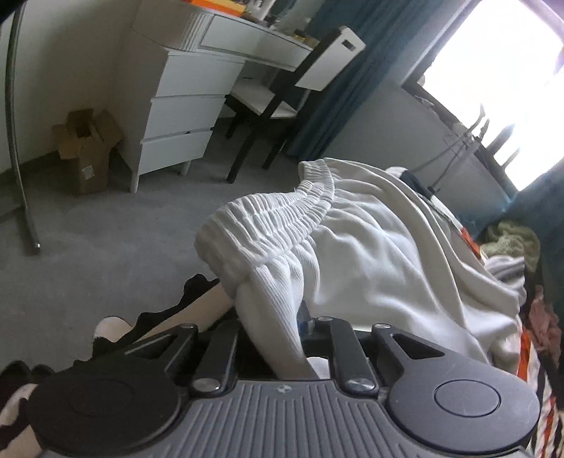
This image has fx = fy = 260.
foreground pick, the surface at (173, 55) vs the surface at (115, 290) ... The surface at (173, 55).
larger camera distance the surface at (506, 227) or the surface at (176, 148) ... The surface at (506, 227).
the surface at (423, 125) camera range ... 1.470 m.
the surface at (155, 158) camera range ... 0.956 m.
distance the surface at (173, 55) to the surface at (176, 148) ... 0.465 m.
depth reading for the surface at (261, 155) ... 1.693 m.
